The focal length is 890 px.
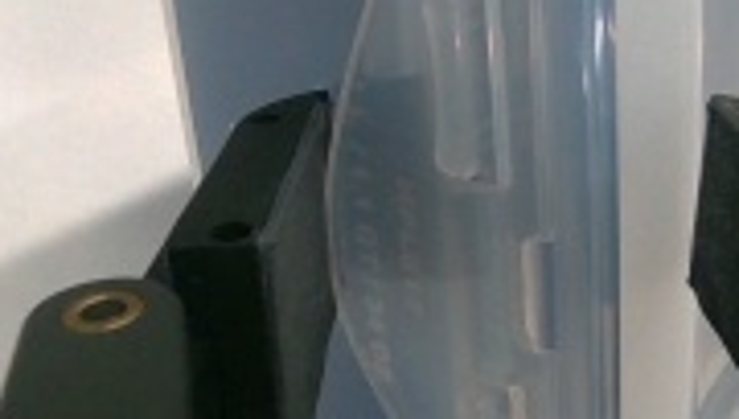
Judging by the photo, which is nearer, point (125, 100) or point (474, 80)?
point (474, 80)

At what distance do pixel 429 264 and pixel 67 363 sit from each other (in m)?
0.048

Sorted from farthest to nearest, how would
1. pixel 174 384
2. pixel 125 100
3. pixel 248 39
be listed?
pixel 125 100, pixel 248 39, pixel 174 384

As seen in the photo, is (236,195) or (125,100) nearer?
(236,195)

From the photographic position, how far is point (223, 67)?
0.462 feet

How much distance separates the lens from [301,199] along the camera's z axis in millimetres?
94

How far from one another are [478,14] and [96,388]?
0.053 m

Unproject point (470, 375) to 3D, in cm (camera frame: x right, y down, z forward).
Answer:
(1.2, 2.0, 10.8)

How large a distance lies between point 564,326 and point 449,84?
1.17 inches

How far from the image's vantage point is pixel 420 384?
0.115m

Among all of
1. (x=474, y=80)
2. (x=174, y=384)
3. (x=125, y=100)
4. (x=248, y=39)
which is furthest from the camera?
(x=125, y=100)

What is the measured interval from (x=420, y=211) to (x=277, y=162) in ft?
0.067

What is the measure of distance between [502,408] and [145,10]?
138mm

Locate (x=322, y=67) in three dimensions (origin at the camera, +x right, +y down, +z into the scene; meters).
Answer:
(-0.006, -0.019, 0.123)

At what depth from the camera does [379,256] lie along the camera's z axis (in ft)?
0.371

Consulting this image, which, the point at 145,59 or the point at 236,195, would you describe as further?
the point at 145,59

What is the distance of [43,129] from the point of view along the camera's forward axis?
0.177 m

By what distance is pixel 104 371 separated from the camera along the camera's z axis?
0.224 ft

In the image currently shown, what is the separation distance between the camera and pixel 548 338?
0.100 meters

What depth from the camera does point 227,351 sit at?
81 millimetres

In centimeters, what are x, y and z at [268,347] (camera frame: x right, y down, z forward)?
(-0.9, 1.2, 8.1)

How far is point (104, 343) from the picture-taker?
0.071 metres
